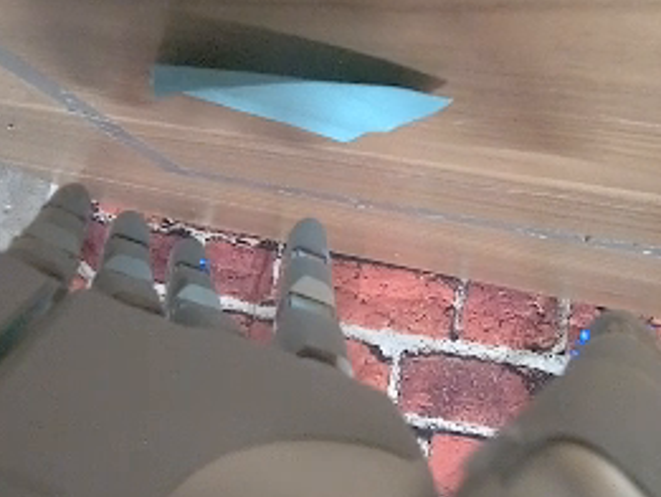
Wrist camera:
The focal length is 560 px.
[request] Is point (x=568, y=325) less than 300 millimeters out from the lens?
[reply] no
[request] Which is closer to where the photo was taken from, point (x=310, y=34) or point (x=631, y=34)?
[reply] point (x=631, y=34)
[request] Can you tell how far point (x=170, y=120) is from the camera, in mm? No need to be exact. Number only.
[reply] 236
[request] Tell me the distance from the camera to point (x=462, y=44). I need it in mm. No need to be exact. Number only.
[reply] 127
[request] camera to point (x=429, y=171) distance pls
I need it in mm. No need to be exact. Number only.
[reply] 229
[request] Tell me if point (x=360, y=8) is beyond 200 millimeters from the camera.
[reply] no
